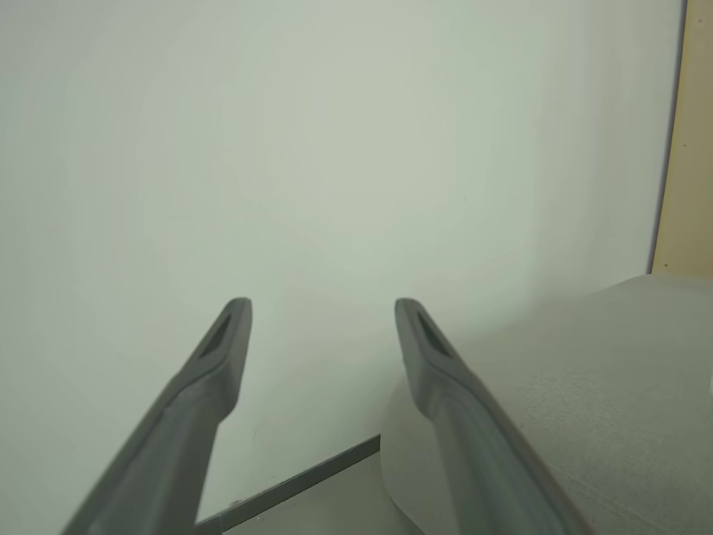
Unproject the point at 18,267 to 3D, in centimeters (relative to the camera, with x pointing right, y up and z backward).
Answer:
(-46.5, 0.2, -45.0)

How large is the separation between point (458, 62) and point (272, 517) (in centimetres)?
106.1

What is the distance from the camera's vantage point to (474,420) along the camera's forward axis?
0.215 ft

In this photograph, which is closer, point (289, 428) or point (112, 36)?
point (112, 36)

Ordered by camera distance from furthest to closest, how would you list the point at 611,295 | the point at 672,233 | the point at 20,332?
the point at 672,233
the point at 611,295
the point at 20,332

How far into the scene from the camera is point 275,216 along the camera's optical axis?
2.127 feet

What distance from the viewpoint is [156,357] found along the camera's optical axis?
0.571 meters

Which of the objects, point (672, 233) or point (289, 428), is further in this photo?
point (672, 233)

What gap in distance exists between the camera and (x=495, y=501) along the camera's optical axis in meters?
0.055

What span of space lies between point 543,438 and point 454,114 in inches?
26.84

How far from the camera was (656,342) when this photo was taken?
0.635 meters

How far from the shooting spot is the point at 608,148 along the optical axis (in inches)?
50.13

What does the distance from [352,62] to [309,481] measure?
0.884m

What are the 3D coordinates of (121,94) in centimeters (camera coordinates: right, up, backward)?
(-33.0, 24.5, -48.5)

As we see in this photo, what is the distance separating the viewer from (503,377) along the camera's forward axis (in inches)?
21.69

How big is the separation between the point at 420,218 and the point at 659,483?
1.995 ft

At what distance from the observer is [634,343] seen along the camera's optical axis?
63.2 cm

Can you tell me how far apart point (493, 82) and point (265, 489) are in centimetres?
106.8

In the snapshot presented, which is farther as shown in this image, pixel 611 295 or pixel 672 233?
pixel 672 233

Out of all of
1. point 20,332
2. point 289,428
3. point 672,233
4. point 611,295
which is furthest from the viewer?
point 672,233

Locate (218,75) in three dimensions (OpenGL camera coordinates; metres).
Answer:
(-0.213, 0.298, -0.550)

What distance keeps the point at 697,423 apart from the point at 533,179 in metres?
0.778

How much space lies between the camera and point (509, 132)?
960mm
